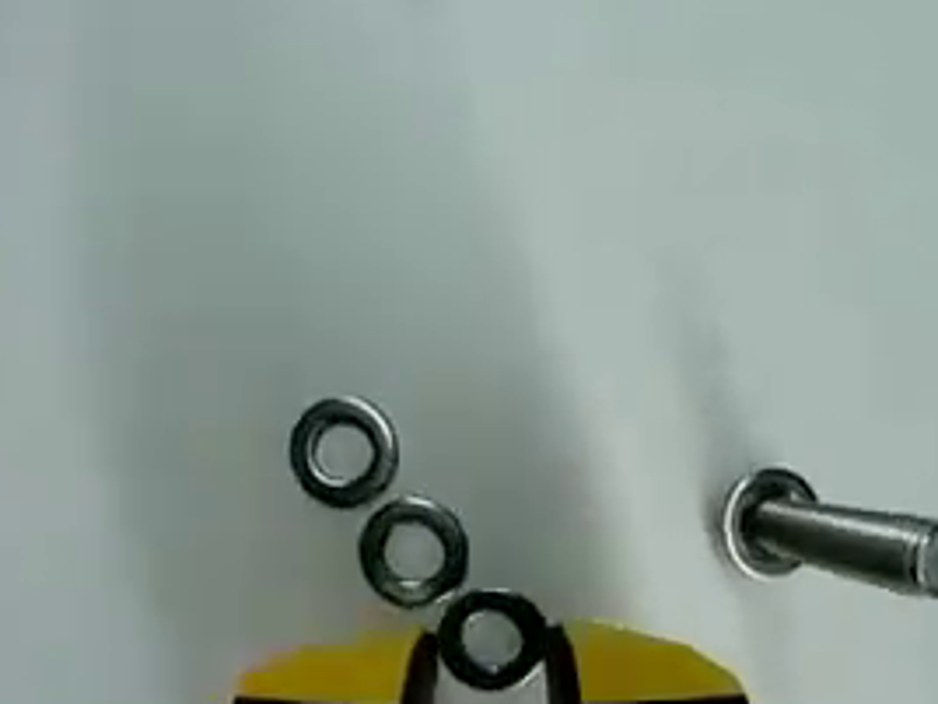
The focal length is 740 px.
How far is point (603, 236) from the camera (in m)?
0.137
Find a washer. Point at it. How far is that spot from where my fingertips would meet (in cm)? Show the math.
Where the fingertips would meet: pixel (522, 603), depth ≈ 12.8 cm
Washer: pixel (330, 415), depth ≈ 13.1 cm
Ahead = object depth - fingertip depth = 13.1 - 12.8 = 0.3 cm
Right of the fingertips ≈ -3.5 cm
Down from the fingertips ≈ -3.5 cm
Straight-line distance = √(ahead² + right² + down²) = √(0.3² + (-3.5)² + (-3.5)²) = 5.0 cm
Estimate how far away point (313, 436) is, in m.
0.130
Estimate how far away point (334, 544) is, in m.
0.127
